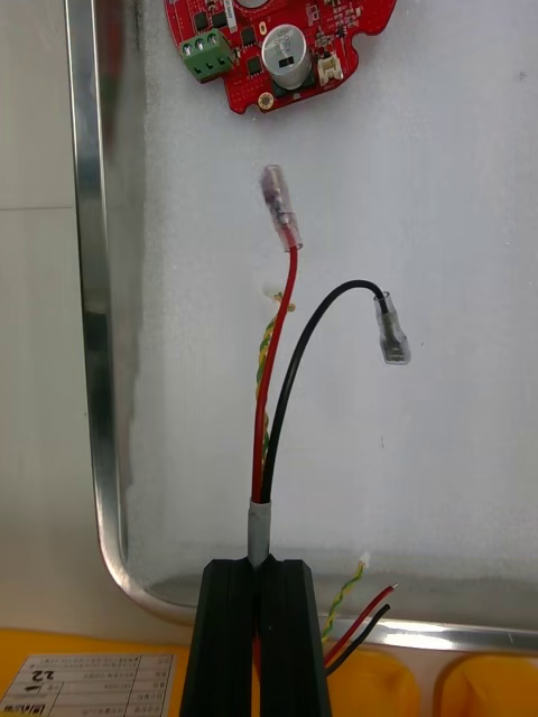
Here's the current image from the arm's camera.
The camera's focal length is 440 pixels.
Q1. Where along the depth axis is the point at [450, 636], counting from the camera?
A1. The point at [450, 636] is at a depth of 176 mm.

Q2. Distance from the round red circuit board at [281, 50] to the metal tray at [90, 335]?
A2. The vector from the metal tray at [90, 335] to the round red circuit board at [281, 50] has a length of 125 mm.

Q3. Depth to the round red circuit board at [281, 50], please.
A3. The image puts the round red circuit board at [281, 50] at a depth of 152 mm.

